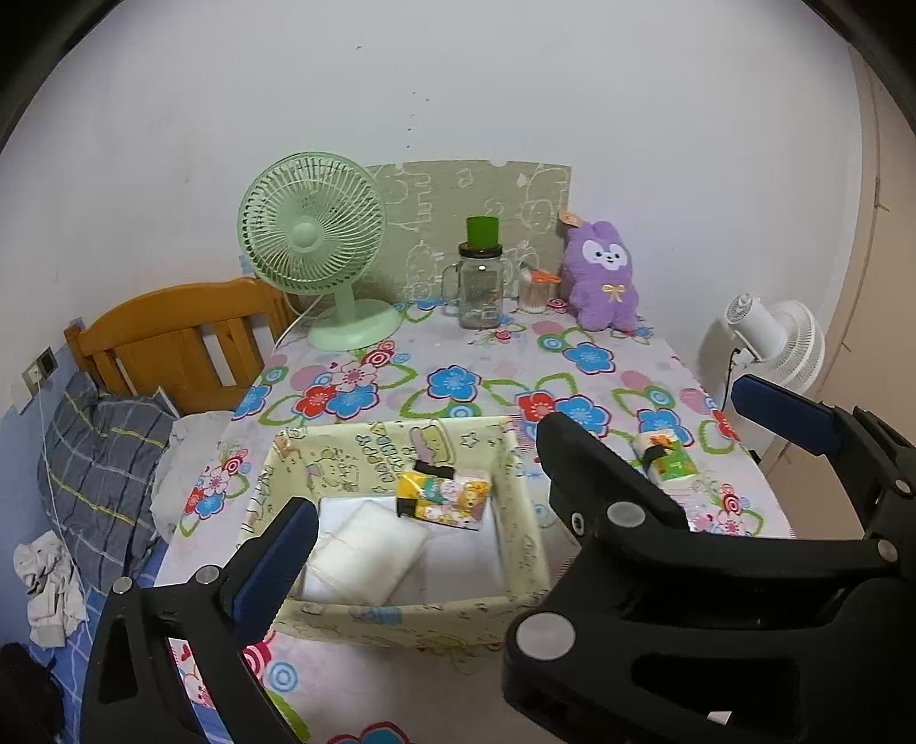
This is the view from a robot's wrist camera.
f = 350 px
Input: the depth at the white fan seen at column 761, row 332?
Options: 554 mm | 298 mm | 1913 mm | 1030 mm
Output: 554 mm
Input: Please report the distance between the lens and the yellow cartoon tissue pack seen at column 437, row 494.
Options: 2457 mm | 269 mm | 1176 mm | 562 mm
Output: 269 mm
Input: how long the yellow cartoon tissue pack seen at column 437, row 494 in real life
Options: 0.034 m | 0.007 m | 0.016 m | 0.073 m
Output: 0.073 m
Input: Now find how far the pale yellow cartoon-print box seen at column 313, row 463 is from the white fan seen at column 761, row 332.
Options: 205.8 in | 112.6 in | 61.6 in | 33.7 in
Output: 33.7 in
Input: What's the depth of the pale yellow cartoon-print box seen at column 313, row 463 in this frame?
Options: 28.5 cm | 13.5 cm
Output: 28.5 cm
